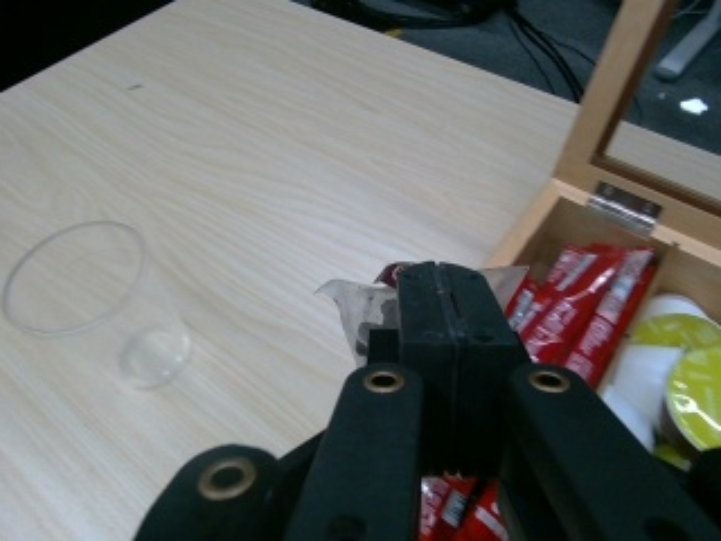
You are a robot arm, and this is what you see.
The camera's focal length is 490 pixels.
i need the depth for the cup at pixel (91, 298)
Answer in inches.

12.0

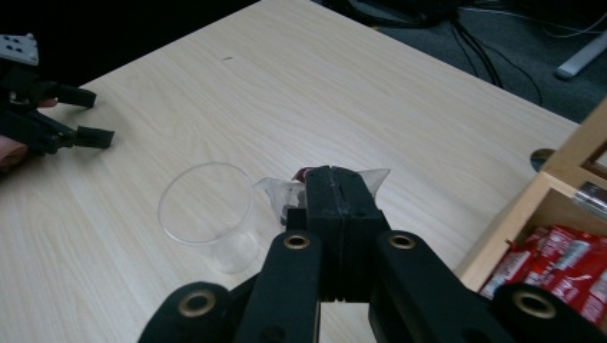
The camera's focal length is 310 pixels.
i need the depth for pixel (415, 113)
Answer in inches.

15.8

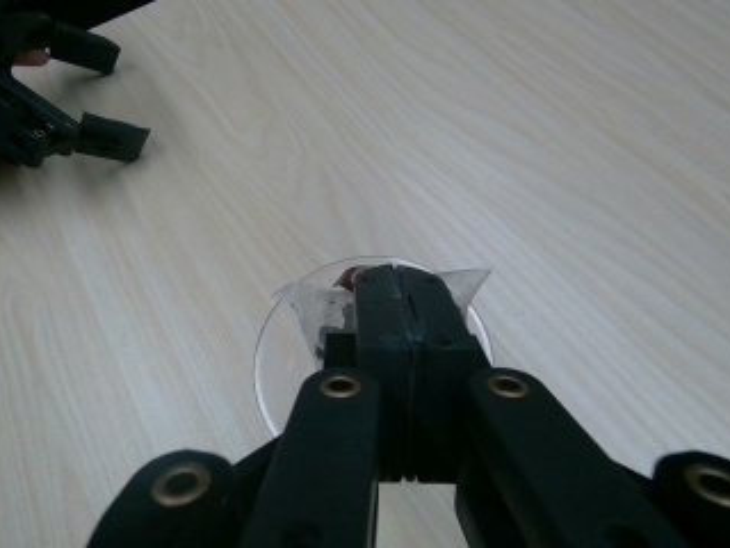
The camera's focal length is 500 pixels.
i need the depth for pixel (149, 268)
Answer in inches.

10.8

